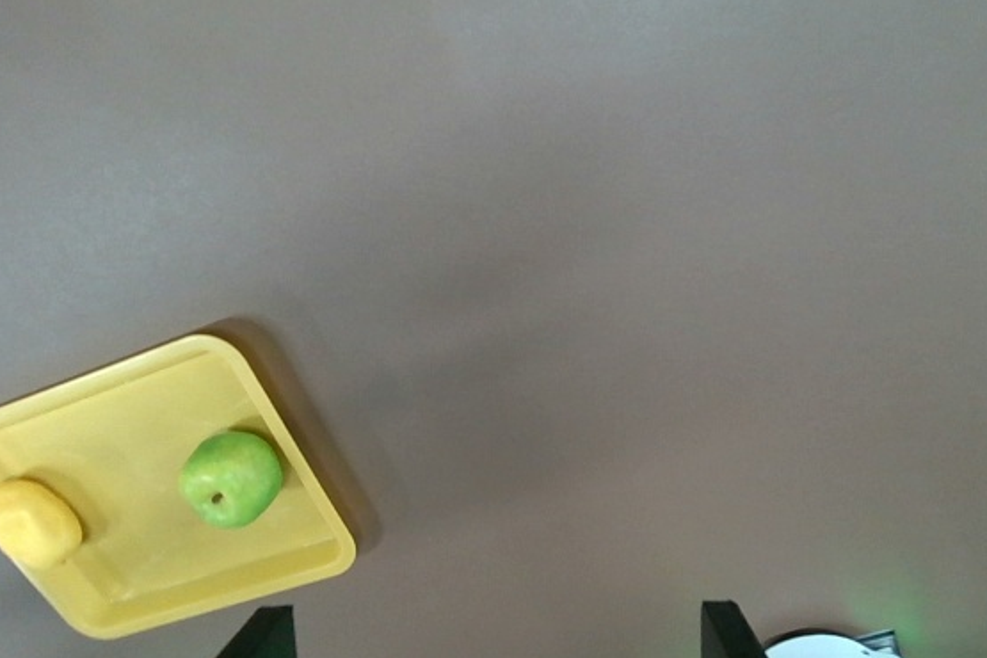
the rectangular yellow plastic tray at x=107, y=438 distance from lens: 64 cm
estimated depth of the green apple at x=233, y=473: 57 cm
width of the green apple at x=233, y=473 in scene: 8 cm
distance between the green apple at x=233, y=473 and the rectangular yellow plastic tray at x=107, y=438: 17 cm
